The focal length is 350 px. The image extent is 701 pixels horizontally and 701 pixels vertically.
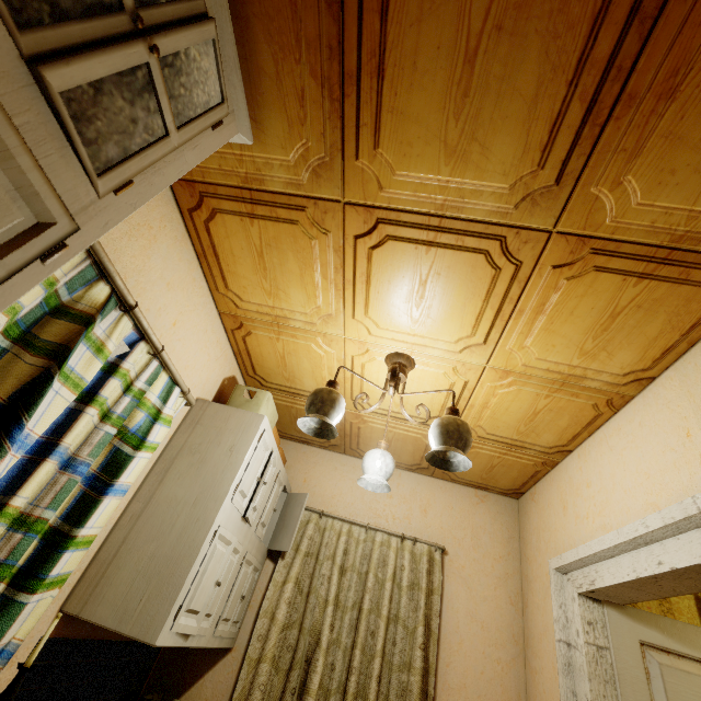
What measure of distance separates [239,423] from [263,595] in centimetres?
152

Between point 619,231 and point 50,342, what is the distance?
202 cm

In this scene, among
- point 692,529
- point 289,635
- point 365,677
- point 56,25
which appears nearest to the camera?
point 56,25

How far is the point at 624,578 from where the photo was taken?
5.42ft

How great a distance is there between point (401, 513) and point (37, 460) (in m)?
2.59

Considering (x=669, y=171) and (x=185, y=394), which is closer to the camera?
(x=669, y=171)

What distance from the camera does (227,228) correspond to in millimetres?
1734

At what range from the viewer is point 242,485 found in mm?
1990

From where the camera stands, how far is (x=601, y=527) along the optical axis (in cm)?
191

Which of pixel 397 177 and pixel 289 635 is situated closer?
pixel 397 177

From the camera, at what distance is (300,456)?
3.37m

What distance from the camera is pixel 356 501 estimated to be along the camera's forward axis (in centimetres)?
310

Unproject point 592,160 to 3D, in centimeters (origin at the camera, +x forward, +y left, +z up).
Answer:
(114, -79, 62)

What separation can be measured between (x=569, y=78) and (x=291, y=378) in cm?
216

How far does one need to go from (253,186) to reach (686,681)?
3.15 meters

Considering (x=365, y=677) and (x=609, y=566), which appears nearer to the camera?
(x=609, y=566)

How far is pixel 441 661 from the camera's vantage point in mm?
2418

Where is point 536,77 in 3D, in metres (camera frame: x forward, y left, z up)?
(1.03, -0.55, 0.80)

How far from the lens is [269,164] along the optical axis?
4.72ft

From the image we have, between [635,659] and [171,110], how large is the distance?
9.98 feet

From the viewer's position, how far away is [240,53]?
118cm

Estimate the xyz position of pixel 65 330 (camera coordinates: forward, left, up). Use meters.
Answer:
(1.19, 0.97, 0.07)

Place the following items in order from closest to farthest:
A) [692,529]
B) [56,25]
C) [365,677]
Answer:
[56,25], [692,529], [365,677]
